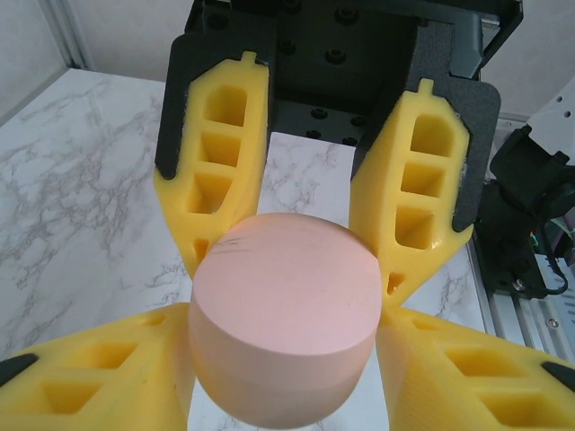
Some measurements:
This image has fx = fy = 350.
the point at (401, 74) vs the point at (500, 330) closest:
point at (401, 74)
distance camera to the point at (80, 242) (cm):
41.7
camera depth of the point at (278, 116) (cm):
14.2
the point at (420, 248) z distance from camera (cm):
9.4
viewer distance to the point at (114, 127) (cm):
56.7
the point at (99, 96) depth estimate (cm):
62.2
